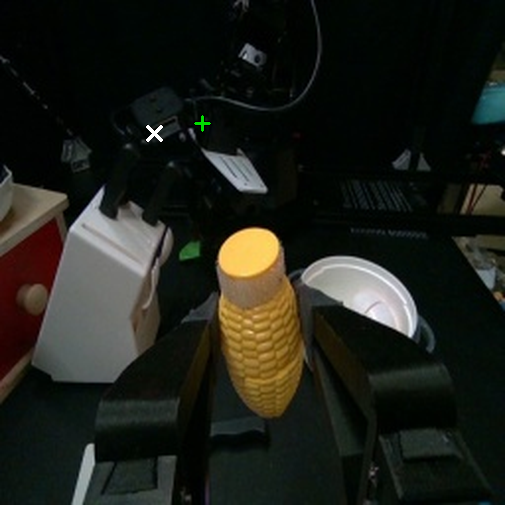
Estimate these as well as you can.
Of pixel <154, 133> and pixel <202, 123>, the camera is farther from pixel <202, 123>.
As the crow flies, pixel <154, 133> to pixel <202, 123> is 70 millimetres.
